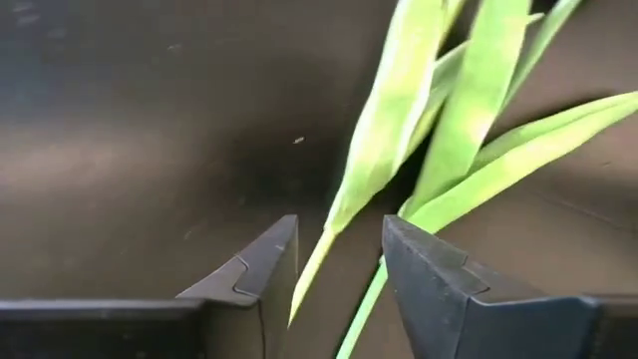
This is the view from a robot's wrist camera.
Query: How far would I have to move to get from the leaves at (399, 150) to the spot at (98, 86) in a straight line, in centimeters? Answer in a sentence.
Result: distance from the leaves at (399, 150) to the spot at (98, 86) is roughly 10.8 cm
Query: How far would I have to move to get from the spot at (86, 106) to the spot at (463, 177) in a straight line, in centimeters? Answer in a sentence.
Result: distance from the spot at (86, 106) to the spot at (463, 177) is roughly 13.5 cm
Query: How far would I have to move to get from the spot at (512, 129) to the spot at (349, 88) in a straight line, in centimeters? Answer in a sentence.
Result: distance from the spot at (512, 129) to the spot at (349, 88) is roughly 5.7 cm
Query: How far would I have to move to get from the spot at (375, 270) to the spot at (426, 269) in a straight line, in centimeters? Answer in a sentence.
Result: distance from the spot at (375, 270) to the spot at (426, 269) is roughly 5.8 cm
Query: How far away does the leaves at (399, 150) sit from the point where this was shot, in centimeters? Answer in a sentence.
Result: The distance between the camera and the leaves at (399, 150) comes out to 10.2 cm.
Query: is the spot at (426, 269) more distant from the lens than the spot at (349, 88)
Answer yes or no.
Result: No.
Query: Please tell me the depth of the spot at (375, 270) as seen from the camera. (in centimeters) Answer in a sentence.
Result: The distance from the camera to the spot at (375, 270) is 13.0 cm.
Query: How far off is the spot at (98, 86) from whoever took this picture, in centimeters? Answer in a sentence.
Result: Relative to the camera, the spot at (98, 86) sits at a depth of 11.5 cm.
